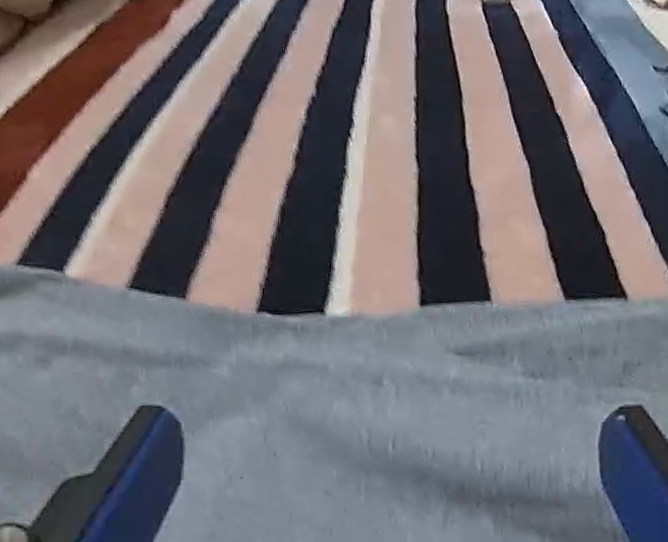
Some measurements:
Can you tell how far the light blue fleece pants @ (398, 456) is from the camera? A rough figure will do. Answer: 21 cm.
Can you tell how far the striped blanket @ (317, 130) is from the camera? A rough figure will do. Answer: 40 cm.
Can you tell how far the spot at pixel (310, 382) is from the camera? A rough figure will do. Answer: 24 cm.
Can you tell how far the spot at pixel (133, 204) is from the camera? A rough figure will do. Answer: 34 cm.
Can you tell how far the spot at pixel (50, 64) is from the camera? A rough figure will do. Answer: 50 cm.
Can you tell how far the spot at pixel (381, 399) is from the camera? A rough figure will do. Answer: 23 cm.
